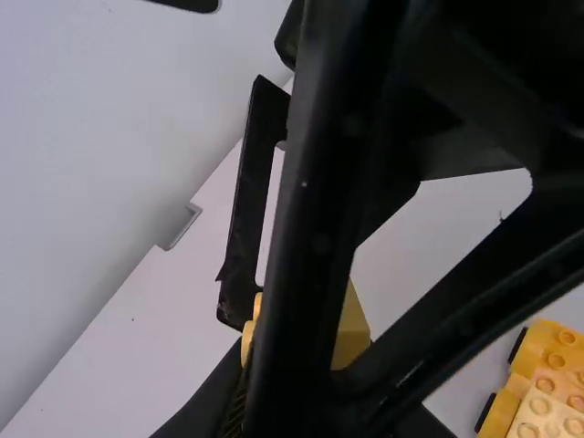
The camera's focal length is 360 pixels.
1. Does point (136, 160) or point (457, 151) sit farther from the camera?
point (136, 160)
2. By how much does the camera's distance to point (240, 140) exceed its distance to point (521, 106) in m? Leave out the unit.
0.434
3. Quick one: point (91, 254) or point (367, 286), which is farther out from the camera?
point (91, 254)
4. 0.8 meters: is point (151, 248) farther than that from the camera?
No
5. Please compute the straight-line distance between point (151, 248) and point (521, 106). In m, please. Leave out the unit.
0.467
